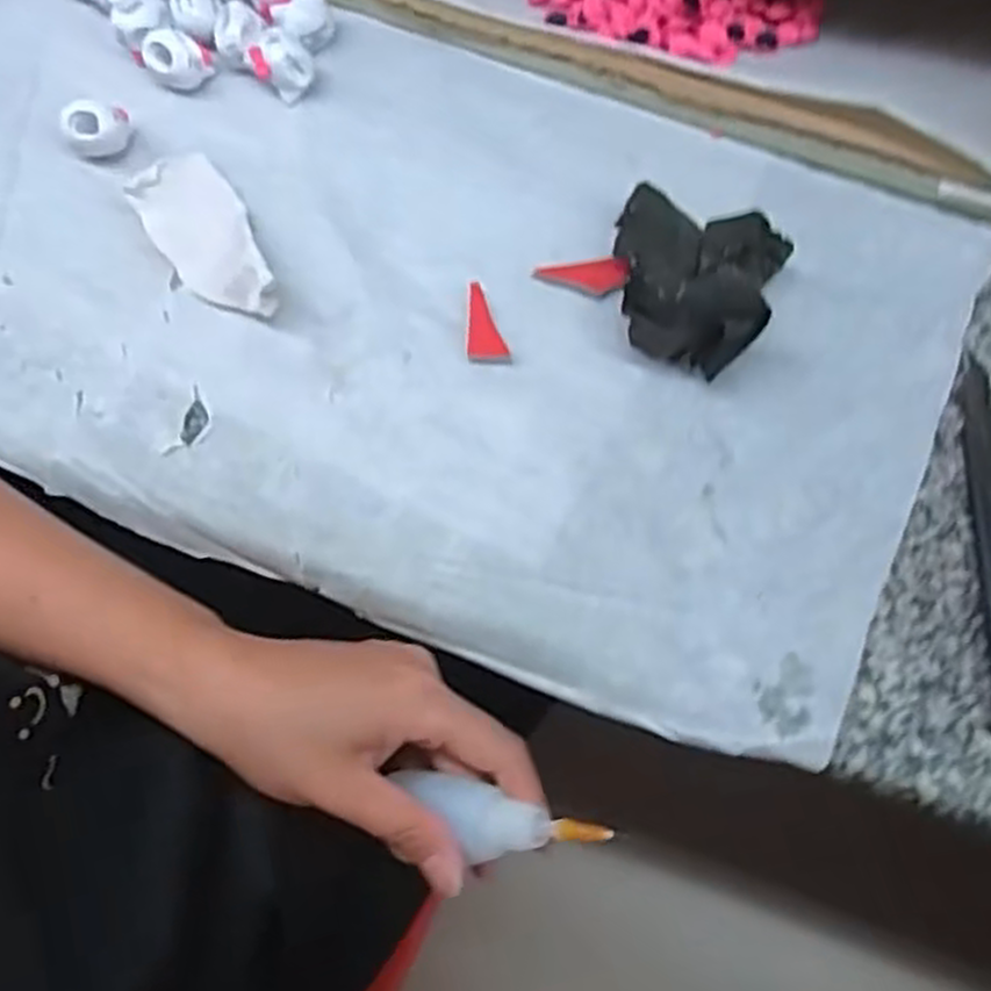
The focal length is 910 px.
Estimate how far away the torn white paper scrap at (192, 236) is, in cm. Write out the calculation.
Endpoints: (157, 161), (269, 318)
Real size ≈ 7.5 cm
Apparent size = √((269 − 157)² + (318 − 161)²) = 193 px
Depth = focal length × real size / apparent size = 910 × 7.5 / 193 = 35.4 cm
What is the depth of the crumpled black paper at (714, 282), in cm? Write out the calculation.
Endpoints: (763, 214), (706, 381)
Real size ≈ 6.8 cm
Apparent size = √((763 − 706)² + (381 − 214)²) = 176 px
Depth = focal length × real size / apparent size = 910 × 6.8 / 176 = 35.2 cm
